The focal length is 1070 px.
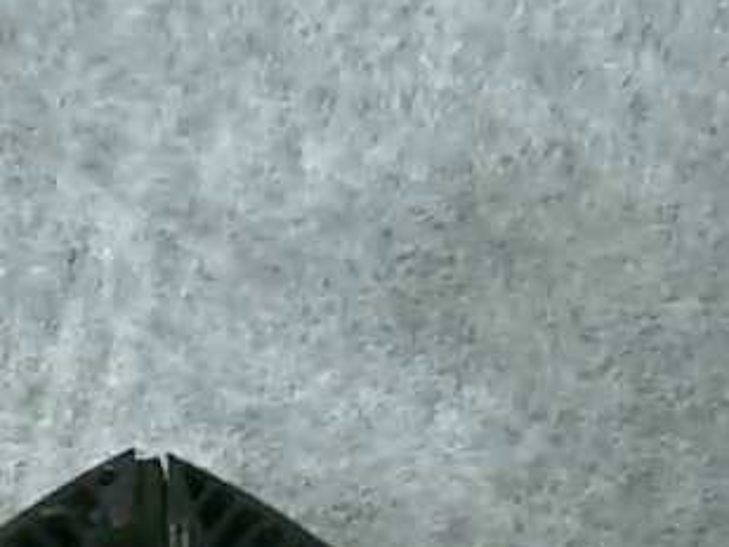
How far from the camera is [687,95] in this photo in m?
0.147

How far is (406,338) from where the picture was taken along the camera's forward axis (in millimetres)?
156

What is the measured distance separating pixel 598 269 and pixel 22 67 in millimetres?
83

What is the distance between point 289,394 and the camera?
0.517 feet

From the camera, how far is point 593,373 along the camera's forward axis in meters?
0.161

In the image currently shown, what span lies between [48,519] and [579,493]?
88mm

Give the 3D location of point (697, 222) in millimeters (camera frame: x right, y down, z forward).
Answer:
(45, -7, 154)

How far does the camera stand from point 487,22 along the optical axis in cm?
14.1

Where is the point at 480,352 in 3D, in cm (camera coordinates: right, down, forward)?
(1.7, 1.2, 15.9)

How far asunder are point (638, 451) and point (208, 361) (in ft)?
0.218

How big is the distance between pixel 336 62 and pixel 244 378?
0.047 meters

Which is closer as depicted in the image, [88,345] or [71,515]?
[71,515]

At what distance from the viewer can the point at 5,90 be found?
0.136 metres

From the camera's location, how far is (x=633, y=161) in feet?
0.490

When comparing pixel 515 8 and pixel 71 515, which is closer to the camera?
pixel 71 515

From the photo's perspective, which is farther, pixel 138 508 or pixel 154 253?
pixel 154 253

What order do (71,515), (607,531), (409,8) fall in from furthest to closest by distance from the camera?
(607,531) → (409,8) → (71,515)

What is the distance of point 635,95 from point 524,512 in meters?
0.065

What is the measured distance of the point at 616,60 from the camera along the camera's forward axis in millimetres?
144

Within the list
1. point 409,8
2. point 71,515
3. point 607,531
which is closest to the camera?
point 71,515

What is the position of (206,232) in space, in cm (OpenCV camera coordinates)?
(-2.2, -0.6, 14.7)

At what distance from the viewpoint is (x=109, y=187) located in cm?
14.3
